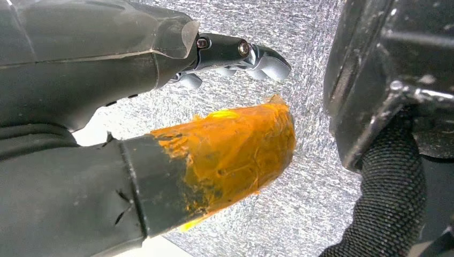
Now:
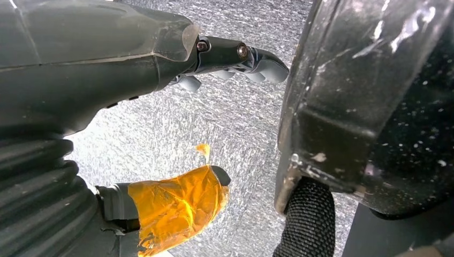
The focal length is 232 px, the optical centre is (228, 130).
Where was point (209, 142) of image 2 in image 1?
hidden
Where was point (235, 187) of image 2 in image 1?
hidden
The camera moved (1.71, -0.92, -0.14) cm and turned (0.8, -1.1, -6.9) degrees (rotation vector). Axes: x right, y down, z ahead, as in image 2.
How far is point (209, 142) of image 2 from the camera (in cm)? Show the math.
In image 1: hidden, so can't triangulate
Depth: about 53.5 cm
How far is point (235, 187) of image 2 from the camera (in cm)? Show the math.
In image 1: hidden, so can't triangulate
Depth: about 53.7 cm
